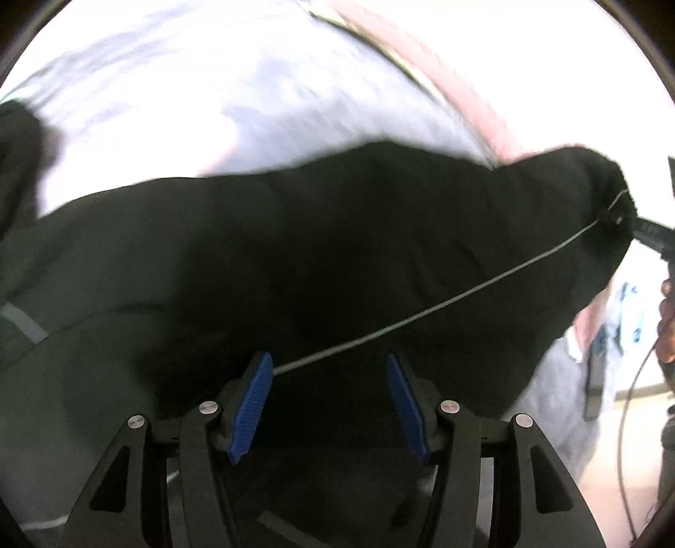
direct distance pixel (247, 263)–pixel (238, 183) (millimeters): 54
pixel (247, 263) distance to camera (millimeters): 142
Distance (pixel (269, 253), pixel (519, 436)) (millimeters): 147
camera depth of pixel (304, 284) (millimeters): 151
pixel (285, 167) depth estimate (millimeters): 177
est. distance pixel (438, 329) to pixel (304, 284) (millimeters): 95
